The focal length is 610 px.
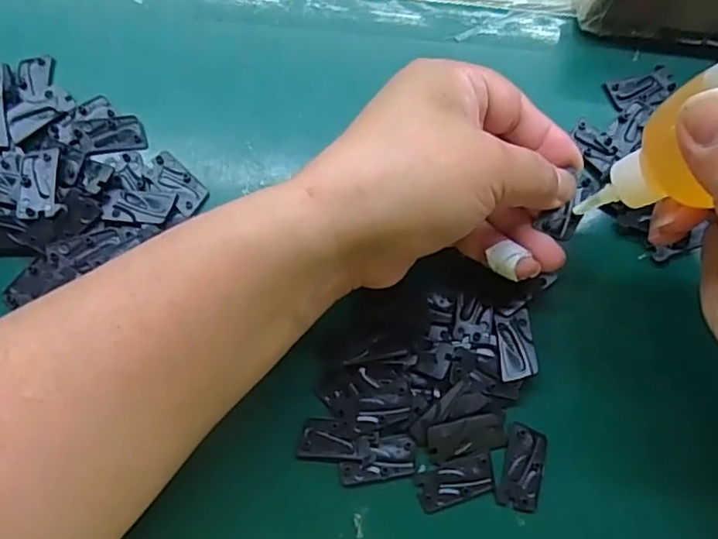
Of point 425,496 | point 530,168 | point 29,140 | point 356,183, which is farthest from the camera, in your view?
point 29,140

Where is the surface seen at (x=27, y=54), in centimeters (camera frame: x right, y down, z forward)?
(-16.9, -10.9, 30.8)

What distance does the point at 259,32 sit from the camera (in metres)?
0.31

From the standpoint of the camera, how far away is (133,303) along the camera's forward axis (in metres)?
0.20

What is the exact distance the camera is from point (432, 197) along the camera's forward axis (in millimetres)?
212

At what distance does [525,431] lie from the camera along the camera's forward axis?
26.9 centimetres

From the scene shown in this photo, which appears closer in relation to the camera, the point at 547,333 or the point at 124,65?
the point at 547,333

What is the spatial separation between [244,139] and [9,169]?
4.36 inches

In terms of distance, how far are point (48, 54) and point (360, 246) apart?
0.21 m

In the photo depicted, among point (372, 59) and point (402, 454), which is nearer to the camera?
point (402, 454)

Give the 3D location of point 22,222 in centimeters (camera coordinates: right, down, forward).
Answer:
(-15.5, -2.2, 28.0)

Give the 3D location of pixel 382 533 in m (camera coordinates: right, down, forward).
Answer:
(0.010, 0.113, 0.261)

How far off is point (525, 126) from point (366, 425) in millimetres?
147

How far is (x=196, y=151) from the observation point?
29.9cm

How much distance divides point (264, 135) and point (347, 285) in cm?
10.6

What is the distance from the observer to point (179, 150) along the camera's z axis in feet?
0.98

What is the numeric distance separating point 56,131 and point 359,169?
0.17 m

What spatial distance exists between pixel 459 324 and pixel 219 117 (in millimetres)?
156

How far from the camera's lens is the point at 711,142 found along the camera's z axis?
7.44 inches

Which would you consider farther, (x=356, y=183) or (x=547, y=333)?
(x=547, y=333)

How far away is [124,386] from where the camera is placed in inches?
8.17

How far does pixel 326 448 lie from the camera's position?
26.6 centimetres

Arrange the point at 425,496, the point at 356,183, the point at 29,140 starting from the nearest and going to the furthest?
the point at 356,183 → the point at 425,496 → the point at 29,140
